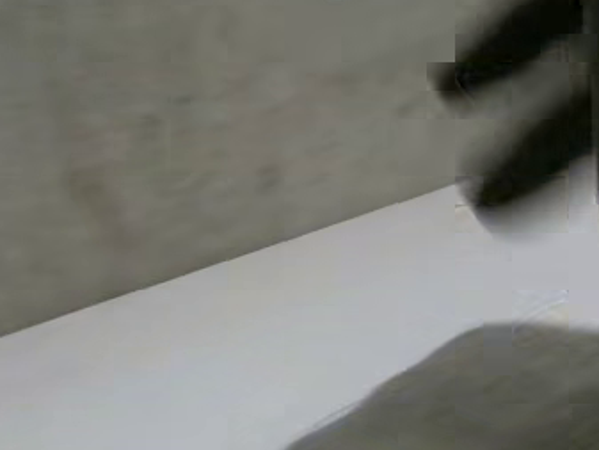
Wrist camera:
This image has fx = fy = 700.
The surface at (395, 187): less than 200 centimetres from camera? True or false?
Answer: True.
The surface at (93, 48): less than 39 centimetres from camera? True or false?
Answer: False.
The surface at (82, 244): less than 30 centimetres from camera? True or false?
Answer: False.
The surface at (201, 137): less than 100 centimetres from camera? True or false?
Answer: True.
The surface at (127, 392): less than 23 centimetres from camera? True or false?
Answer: False.
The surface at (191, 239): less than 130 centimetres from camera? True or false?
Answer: True.
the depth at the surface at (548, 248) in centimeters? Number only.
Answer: 63.4
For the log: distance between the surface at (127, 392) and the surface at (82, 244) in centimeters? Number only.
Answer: 20.5
